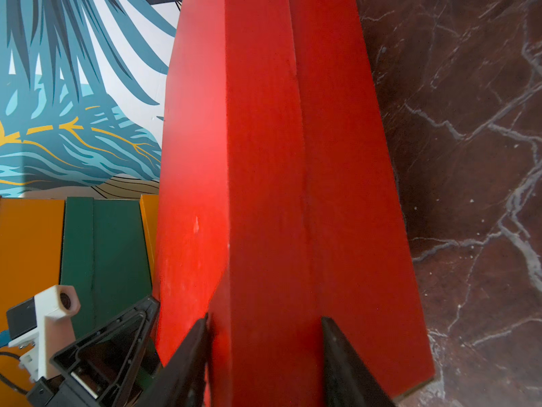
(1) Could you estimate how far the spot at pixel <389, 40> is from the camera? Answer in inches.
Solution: Roughly 8.2 inches.
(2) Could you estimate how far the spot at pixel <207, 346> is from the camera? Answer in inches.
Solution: Roughly 2.9 inches.
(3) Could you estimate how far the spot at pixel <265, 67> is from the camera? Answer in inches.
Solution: Roughly 3.8 inches.
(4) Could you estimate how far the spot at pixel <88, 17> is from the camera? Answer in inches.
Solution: Roughly 13.4 inches.
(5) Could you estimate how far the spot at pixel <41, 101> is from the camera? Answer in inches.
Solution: Roughly 14.7 inches.
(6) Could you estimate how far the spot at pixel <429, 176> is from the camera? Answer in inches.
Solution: Roughly 7.3 inches.
